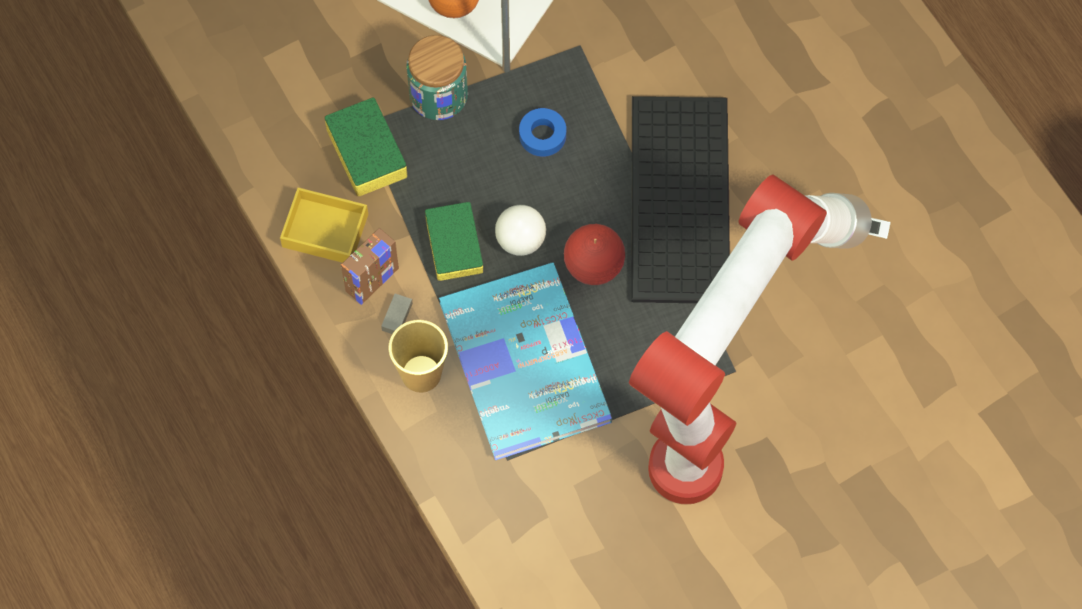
### Depth reading at the ball near column 520, row 229?
A: 10.2ft
B: 5.7ft
C: 18.4ft
D: 33.0ft
A: 10.2ft

### Checking: how far is the box near column 370, row 266 from my camera right now?
A: 89.6ft
B: 20.9ft
C: 10.1ft
D: 43.3ft
C: 10.1ft

### The book near column 525, row 361 is how far from the camera?
A: 29.3ft
B: 6.0ft
C: 10.1ft
D: 17.2ft
C: 10.1ft

### I want to know how far the sponge near column 454, row 241 is from the camera.
A: 2.3ft
B: 10.3ft
C: 1.1ft
D: 4.9ft
B: 10.3ft

### From where this photo was taken, how far away is point column 1005, row 175?
A: 10.6ft
B: 7.0ft
A: 10.6ft

### What's the distance from my viewpoint to point column 326, row 226?
A: 2.2ft
B: 10.4ft
C: 4.8ft
B: 10.4ft

### How far does the ball near column 520, row 229 sit from point column 507, row 400?
A: 0.7ft
B: 1.6ft
A: 0.7ft

